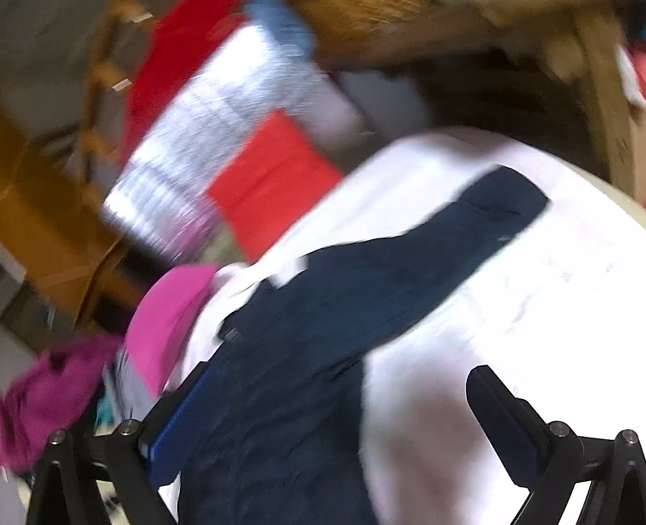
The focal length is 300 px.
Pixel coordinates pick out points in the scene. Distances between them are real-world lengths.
The distance from pixel (387, 182) to pixel (195, 211) is 79 cm.
Pixel (305, 154) lies at roughly 88 cm from the camera.
Measured in 3D, the distance from pixel (180, 311) to pixel (406, 124) is 95 cm.
In this image, the depth of pixel (406, 124) is roughly 96 cm.
Pixel (180, 311) sits 70 cm from the camera.
Going straight from pixel (305, 154) to pixel (408, 325) covers 71 cm.
